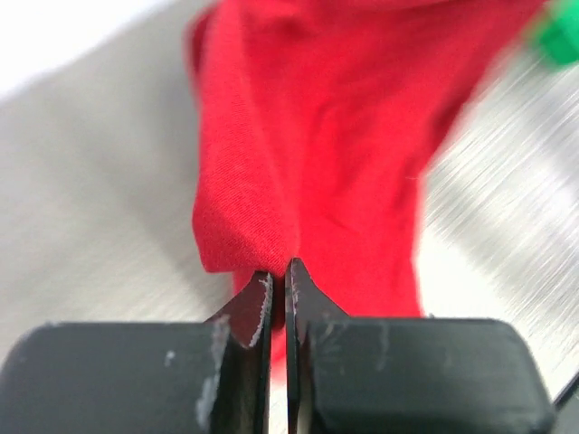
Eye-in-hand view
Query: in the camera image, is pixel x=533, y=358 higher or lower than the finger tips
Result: lower
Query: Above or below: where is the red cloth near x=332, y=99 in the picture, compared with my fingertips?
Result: above
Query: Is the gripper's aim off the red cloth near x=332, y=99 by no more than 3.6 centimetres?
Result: no
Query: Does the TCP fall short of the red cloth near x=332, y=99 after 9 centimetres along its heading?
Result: yes
